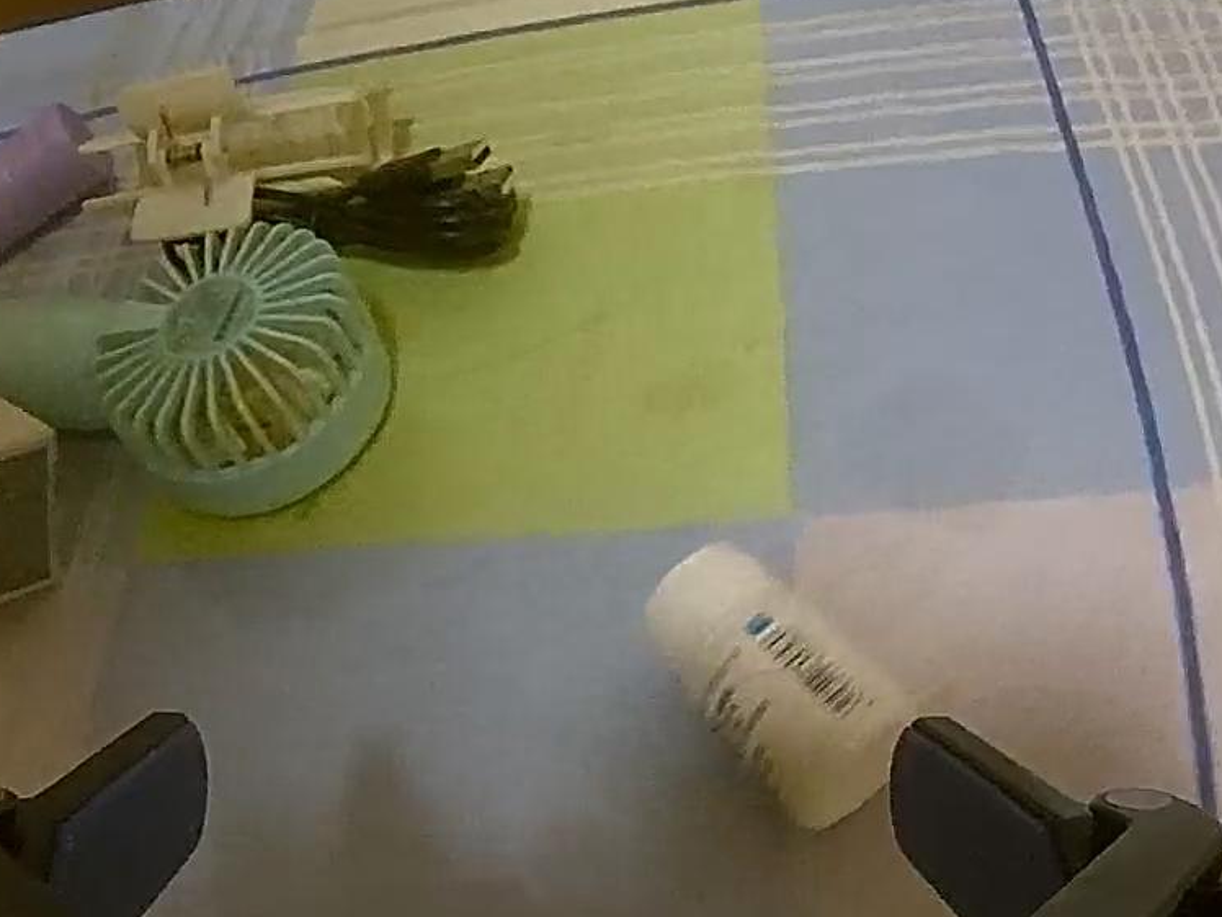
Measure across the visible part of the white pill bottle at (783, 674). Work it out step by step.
Actual span ≈ 2.6 cm
Edge pixels: (718, 730), (838, 629)
Span in the image = √((838 − 718)² + (730 − 629)²) = 157 px
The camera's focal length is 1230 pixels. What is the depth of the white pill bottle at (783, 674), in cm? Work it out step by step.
Depth = focal length × actual span ÷ span in the image = 1230 × 2.6 ÷ 157 = 20.4 cm
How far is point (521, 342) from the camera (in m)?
0.28
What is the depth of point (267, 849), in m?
0.22
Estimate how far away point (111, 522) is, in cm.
28.0
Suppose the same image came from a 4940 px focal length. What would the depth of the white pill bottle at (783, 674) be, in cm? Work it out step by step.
Depth = focal length × actual span ÷ span in the image = 4940 × 2.6 ÷ 157 = 81.8 cm
